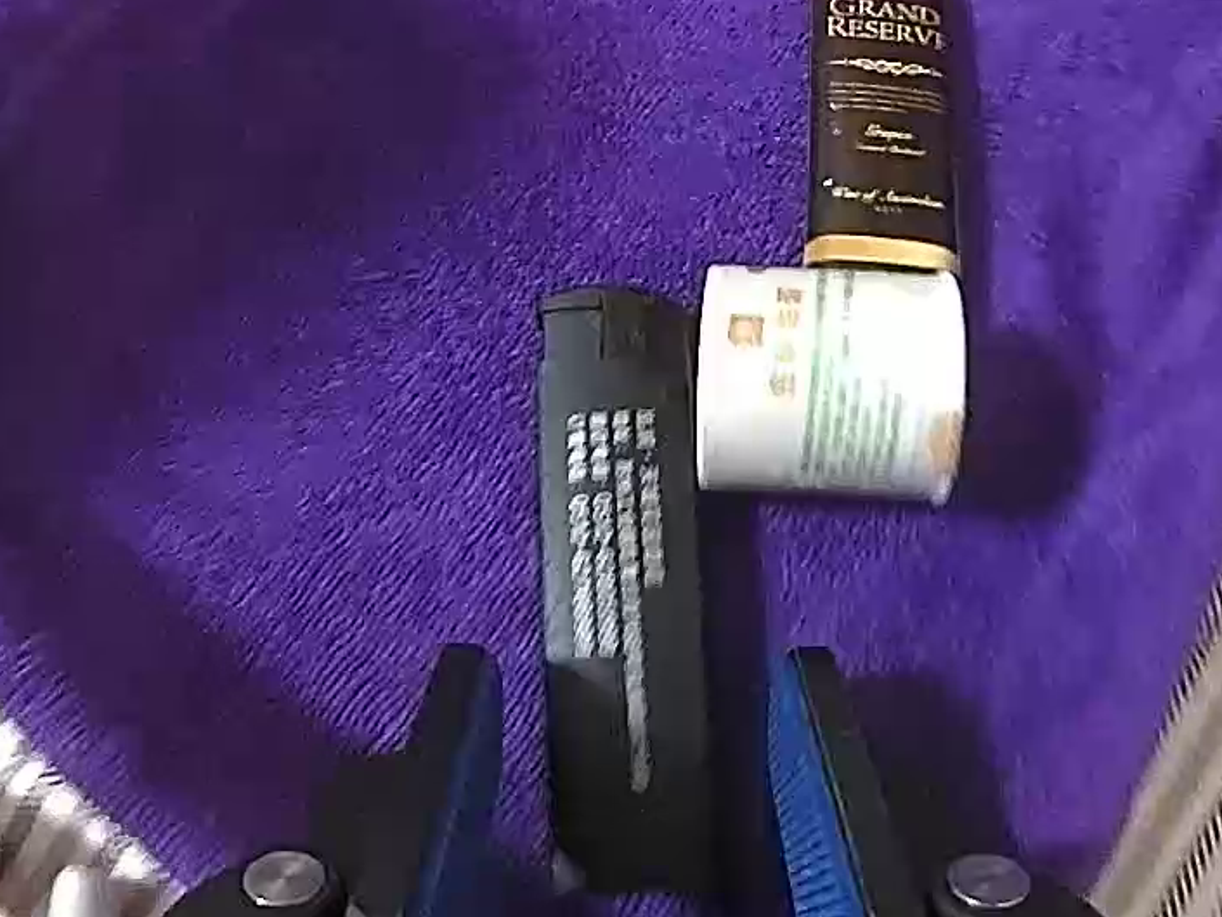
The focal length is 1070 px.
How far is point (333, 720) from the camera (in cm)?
13.8
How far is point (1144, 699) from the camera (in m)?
0.100
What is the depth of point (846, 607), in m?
0.137
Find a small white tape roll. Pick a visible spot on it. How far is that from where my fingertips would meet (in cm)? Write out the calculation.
Where the fingertips would meet: at (645, 702), depth: about 12.9 cm
Small white tape roll: at (831, 375), depth: about 12.1 cm
Ahead = object depth - fingertip depth = 12.1 - 12.9 = -0.8 cm
Right of the fingertips: about 2.1 cm
Down from the fingertips: about -4.0 cm
Total distance = sqrt(ahead^2 + right^2 + down^2) = sqrt((-0.8)^2 + 2.1^2 + (-4.0)^2) = 4.6 cm
